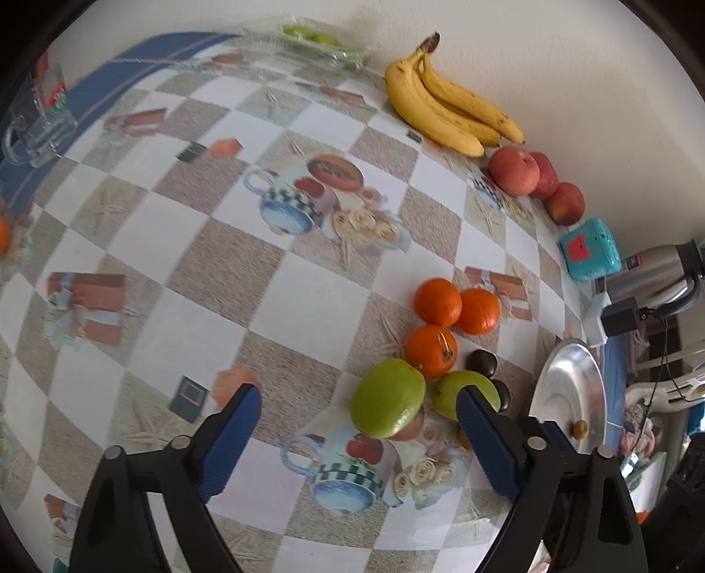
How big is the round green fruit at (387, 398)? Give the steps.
Physical size ≈ 4.7 cm
Edges: (365, 434), (409, 364)
Size in pixels = √((409 - 365)² + (434 - 364)²) = 83 px
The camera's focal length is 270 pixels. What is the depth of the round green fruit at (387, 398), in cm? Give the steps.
Depth = focal length × physical size / size in pixels = 270 × 4.7 / 83 = 15.3 cm
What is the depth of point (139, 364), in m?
0.126
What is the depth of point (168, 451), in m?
0.059
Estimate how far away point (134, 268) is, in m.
0.138
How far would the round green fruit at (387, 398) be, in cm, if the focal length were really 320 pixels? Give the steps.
Depth = focal length × physical size / size in pixels = 320 × 4.7 / 83 = 18.1 cm
